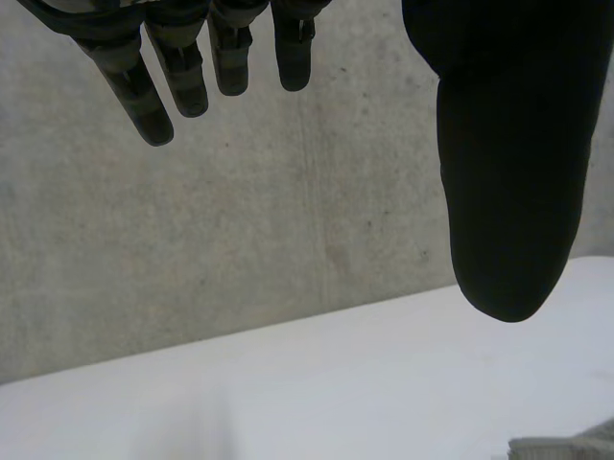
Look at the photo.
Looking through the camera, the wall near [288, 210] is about 65.1 centimetres away.
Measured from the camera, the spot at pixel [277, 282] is 66.4 centimetres away.
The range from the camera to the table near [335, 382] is 46.7 centimetres.
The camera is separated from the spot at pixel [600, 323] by 53.7 centimetres.
